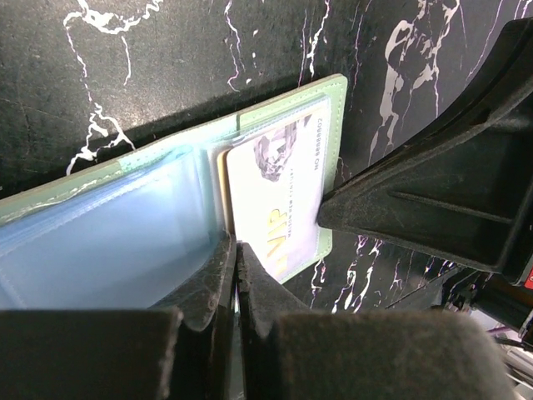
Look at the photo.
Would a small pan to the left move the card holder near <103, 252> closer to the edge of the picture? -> no
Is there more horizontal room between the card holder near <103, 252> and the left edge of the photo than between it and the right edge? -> no
